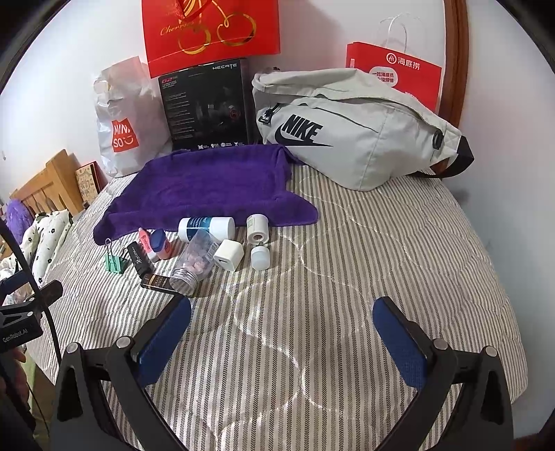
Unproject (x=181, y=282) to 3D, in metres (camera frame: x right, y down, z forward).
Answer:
(-0.108, 0.050, 0.208)

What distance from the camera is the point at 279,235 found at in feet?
0.968

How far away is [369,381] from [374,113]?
0.351 metres

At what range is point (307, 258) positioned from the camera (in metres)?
0.268

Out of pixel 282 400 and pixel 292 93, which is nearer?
pixel 282 400

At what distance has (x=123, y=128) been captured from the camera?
35.7 centimetres

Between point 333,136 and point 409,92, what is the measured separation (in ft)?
0.903

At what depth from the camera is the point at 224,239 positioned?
0.262m

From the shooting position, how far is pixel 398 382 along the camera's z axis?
0.153 meters

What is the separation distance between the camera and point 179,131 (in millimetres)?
457

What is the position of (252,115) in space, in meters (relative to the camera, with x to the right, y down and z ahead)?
(-0.073, -0.295, 0.459)

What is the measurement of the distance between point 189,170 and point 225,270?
293mm

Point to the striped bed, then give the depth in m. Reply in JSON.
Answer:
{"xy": [382, 278], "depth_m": 0.241}

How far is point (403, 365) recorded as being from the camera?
0.068m

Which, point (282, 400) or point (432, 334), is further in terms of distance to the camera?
point (432, 334)

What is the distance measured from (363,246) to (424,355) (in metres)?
0.229

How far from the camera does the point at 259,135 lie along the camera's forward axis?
1.694 ft

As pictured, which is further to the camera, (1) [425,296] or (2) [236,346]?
(1) [425,296]
